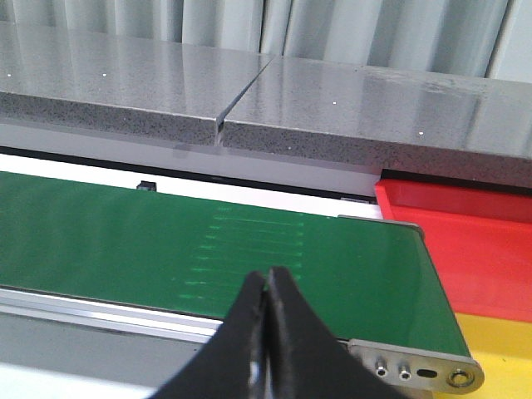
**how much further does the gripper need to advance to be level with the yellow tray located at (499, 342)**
Approx. 17.4 centimeters

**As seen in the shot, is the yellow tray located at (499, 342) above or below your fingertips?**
Below

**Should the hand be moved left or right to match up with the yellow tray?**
Right

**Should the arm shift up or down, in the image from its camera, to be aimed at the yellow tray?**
Down

